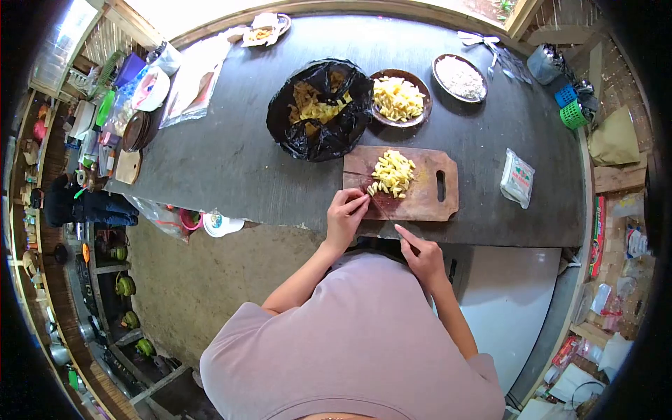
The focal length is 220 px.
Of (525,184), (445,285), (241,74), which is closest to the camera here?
(445,285)

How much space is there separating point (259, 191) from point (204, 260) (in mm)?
1440

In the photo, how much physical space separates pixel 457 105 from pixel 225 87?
75.2cm

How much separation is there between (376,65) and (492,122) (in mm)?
393

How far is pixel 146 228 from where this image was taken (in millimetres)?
1703

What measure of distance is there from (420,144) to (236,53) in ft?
2.362

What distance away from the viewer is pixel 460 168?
19.48 inches

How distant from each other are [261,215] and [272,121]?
0.250 metres

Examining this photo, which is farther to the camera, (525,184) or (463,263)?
(463,263)

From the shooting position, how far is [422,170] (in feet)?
1.627

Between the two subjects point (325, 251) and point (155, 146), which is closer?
point (325, 251)

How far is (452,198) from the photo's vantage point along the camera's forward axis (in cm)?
48.0

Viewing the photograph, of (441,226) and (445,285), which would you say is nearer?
(445,285)

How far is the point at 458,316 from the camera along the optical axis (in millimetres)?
353

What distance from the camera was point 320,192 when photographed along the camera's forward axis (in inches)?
21.17

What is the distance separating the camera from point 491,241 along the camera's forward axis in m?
0.486

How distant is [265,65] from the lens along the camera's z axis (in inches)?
22.98

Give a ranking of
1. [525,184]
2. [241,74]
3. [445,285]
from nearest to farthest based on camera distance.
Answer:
[445,285] → [525,184] → [241,74]

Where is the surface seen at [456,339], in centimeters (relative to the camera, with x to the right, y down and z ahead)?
(24.6, 27.4, 31.2)

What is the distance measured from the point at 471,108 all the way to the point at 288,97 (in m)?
0.536

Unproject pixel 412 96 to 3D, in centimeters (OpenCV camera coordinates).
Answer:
(21.1, -28.3, 49.5)

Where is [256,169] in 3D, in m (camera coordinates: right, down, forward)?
(-0.216, -0.091, 0.568)

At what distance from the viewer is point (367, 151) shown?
20.26 inches
